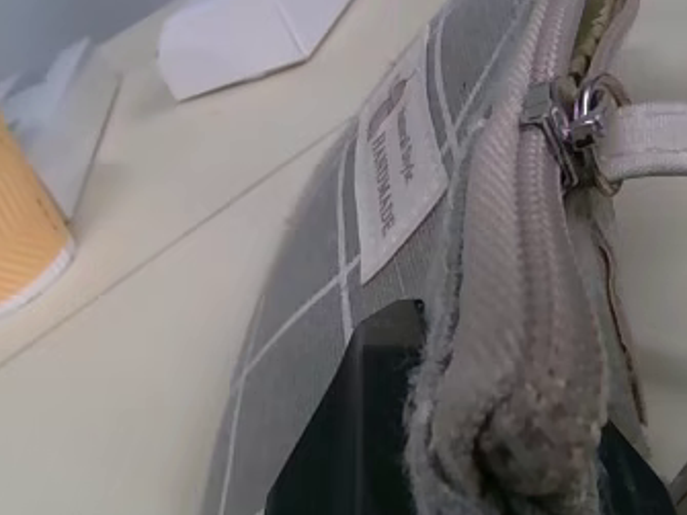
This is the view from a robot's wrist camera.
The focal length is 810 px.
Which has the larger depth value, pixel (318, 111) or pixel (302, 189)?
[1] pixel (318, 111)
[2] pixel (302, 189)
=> [1] pixel (318, 111)
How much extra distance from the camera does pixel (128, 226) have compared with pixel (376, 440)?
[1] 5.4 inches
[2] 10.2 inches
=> [2] 10.2 inches
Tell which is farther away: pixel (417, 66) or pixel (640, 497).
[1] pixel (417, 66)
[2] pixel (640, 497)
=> [1] pixel (417, 66)
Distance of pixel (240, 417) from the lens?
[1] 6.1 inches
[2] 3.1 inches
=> [1] 6.1 inches
